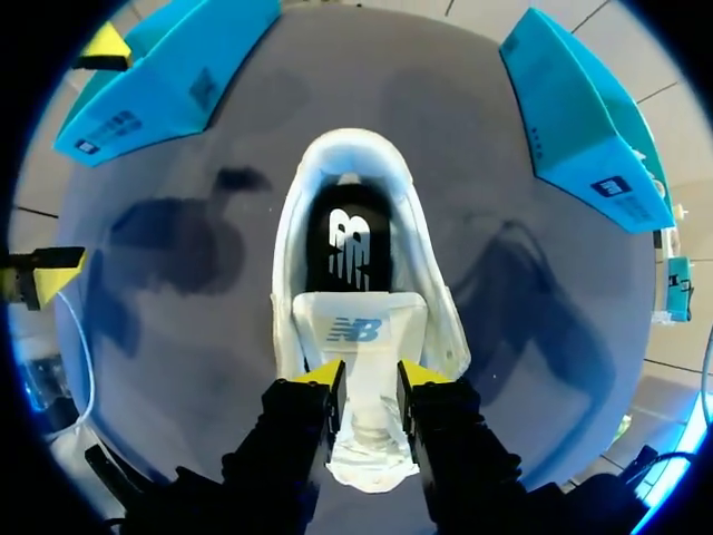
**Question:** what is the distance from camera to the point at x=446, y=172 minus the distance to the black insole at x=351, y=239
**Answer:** 5 cm

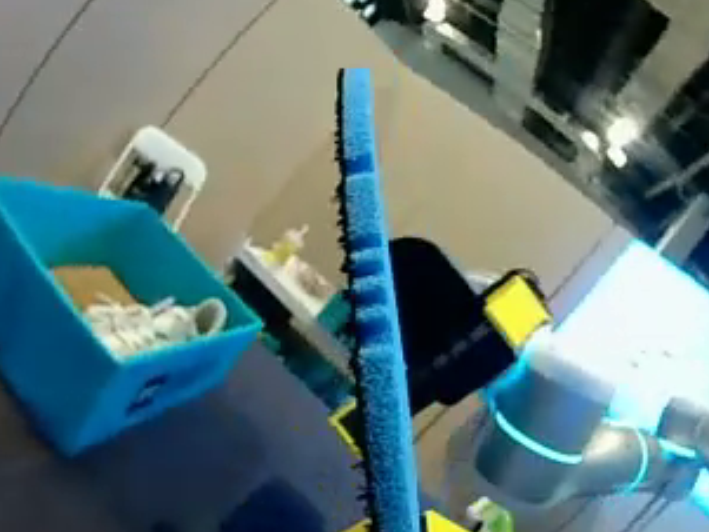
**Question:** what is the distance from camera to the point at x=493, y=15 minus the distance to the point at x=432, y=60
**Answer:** -96 cm

